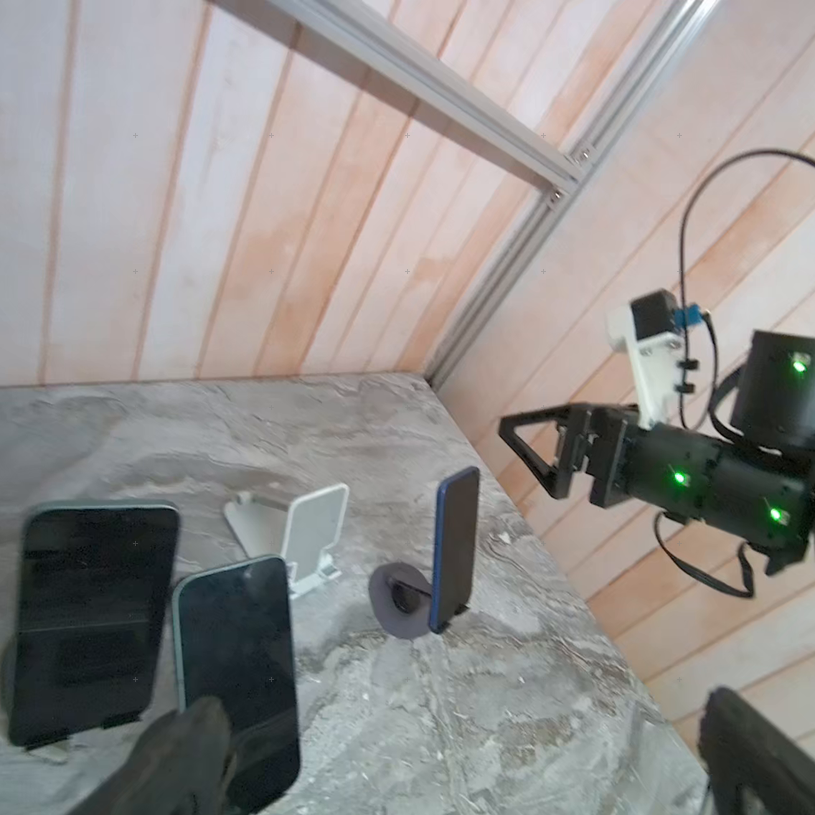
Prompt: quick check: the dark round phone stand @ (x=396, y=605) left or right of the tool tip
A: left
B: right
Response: A: left

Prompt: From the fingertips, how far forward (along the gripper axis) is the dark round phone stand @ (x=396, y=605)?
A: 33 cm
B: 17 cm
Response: A: 33 cm

